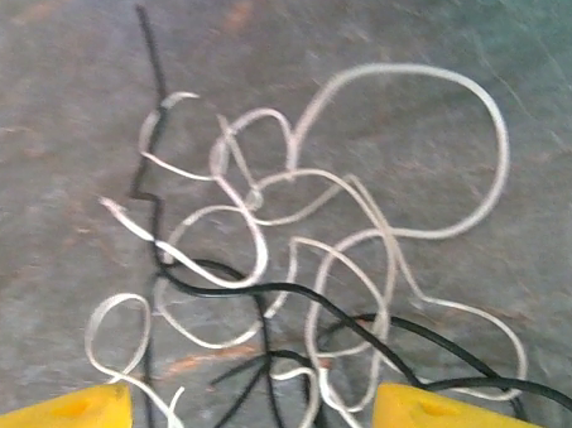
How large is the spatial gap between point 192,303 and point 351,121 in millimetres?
116

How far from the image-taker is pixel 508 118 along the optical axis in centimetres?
19.4

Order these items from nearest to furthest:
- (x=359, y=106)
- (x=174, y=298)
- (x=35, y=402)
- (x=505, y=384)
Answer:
(x=505, y=384) → (x=359, y=106) → (x=174, y=298) → (x=35, y=402)

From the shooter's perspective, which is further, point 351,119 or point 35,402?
point 35,402

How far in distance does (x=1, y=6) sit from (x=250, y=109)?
0.772 feet

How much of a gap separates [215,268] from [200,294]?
0.051ft

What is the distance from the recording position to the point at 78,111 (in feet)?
0.968

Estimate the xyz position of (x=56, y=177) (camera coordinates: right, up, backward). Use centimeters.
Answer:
(-14.2, 2.3, -29.6)

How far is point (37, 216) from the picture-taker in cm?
29.9

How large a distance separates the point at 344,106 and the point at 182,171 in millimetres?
90

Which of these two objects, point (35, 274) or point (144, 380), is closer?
point (144, 380)

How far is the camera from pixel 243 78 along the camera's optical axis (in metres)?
0.247

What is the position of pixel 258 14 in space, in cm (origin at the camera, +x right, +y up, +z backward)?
(-1.4, 10.0, -24.9)

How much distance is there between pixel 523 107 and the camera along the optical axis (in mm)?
193

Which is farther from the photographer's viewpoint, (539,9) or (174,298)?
(174,298)

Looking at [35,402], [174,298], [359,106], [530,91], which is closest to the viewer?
[530,91]

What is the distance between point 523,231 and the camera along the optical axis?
0.187m

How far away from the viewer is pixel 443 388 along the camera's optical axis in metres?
0.182

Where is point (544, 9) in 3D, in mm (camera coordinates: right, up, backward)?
(98, 77, -194)

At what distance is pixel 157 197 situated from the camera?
10.26 inches

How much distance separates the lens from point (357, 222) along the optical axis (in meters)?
0.213

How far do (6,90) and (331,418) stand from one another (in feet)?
0.980

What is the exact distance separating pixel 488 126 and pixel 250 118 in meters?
0.107
